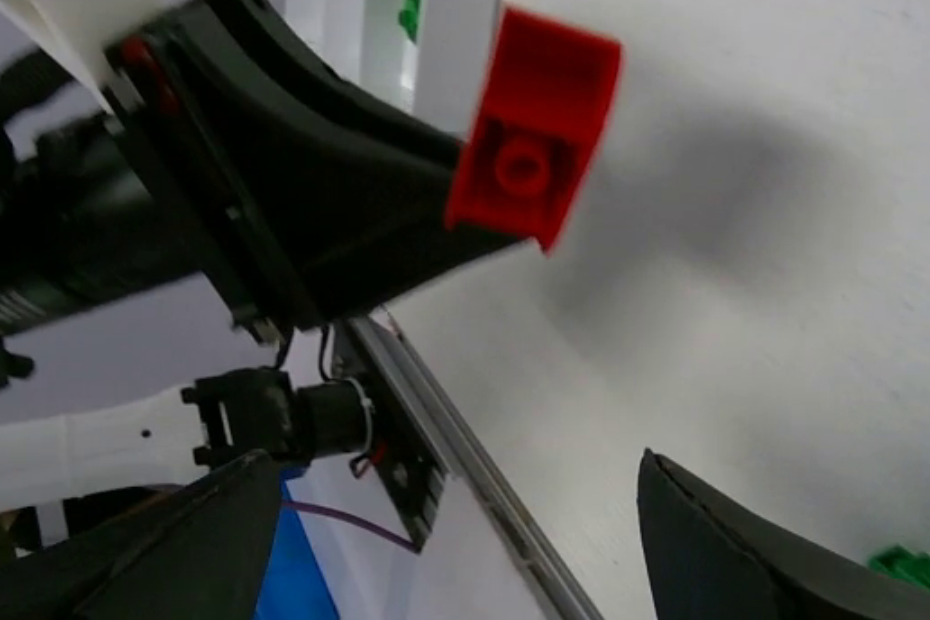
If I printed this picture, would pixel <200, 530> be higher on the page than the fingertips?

no

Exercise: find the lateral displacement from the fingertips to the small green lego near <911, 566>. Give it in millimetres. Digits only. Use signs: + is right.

+135

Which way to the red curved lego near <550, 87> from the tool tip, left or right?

right

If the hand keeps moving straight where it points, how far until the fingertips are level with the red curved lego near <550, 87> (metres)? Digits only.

0.090

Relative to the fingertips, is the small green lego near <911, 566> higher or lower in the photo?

lower

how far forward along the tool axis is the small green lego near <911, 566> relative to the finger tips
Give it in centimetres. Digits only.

1.2

